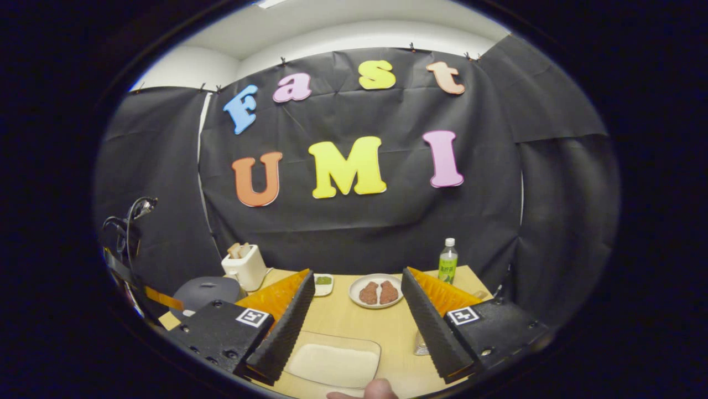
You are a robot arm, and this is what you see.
Question: Quick one: depth of pixel (285, 147)? Roughly is fine. Don't use digits.
Answer: Eight hundred three millimetres

Question: Is pixel (429, 252) nearer to the point the photo was taken from than pixel (357, 332)? Write 1 for yes and 0 for no.
Answer: 0

Question: What's the length of the vector from pixel (339, 255) to pixel (429, 252)? Roughly is fine. Don't use digits.
Answer: Four hundred forty-four millimetres

Question: Tell me how far into the scene pixel (339, 255) sits, measured from the camera. Roughly is fine. Don't use digits.
Answer: Eight hundred forty millimetres

Question: Find the depth of pixel (259, 194). Roughly is fine. Don't use digits.
Answer: Eight hundred twenty-six millimetres

Question: Pixel (473, 267) is how far from pixel (292, 269)? Roughly is fine. Don't use digits.
Answer: Nine hundred eighty-seven millimetres

Question: How far from pixel (357, 332) is pixel (259, 194)? Roughly is fine. Don't use digits.
Answer: Eight hundred twenty-one millimetres

